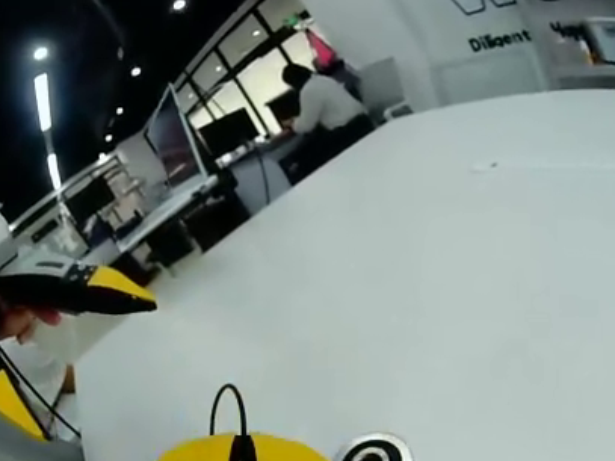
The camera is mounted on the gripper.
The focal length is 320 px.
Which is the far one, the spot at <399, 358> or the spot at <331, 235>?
The spot at <331, 235>
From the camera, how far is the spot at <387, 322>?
Roughly 235 mm
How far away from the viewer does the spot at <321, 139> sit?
Roughly 2099 mm
